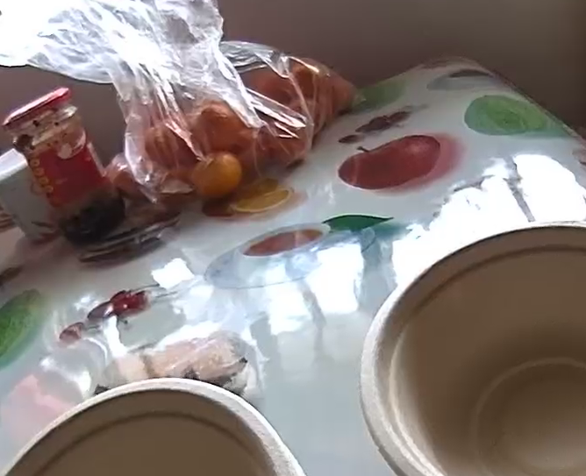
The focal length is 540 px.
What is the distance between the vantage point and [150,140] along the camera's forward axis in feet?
1.491

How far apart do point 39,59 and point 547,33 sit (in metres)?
0.575

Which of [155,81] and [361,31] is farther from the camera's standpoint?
[361,31]

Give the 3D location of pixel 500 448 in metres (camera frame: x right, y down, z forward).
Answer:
(0.078, 0.073, 0.176)

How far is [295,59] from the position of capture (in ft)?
1.621

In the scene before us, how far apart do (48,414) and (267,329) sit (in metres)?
0.136

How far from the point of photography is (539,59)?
2.010ft

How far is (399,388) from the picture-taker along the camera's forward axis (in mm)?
173

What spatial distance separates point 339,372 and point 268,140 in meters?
0.244

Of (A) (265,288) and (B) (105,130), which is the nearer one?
(A) (265,288)

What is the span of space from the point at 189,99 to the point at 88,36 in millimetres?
131

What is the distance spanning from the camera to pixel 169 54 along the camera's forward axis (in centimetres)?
47.1

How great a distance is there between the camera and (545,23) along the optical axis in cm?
58.9

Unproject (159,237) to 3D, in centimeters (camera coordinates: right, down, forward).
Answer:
(-10.6, -0.3, 42.4)

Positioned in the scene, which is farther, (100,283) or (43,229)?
(43,229)

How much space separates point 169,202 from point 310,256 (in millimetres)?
176

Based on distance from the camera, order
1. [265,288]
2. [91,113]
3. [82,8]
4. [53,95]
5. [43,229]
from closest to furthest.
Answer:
[265,288], [53,95], [82,8], [43,229], [91,113]

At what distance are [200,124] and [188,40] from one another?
4.12 inches

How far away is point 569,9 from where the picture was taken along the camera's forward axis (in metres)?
0.575

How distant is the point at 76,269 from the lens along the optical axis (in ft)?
1.387

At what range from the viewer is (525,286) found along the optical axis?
202 millimetres

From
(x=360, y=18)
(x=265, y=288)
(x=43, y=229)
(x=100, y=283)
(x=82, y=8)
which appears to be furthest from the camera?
(x=360, y=18)

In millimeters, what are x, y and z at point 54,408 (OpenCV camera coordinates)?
(-138, 93, 278)
